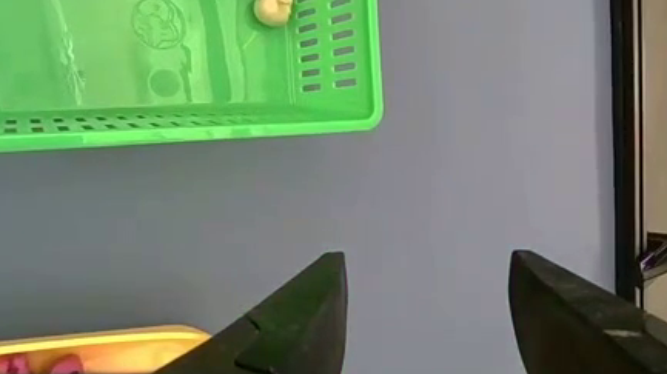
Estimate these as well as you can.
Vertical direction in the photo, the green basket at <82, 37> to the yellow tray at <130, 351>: down.
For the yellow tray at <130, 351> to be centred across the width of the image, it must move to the right.
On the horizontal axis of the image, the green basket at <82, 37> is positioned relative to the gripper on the left.
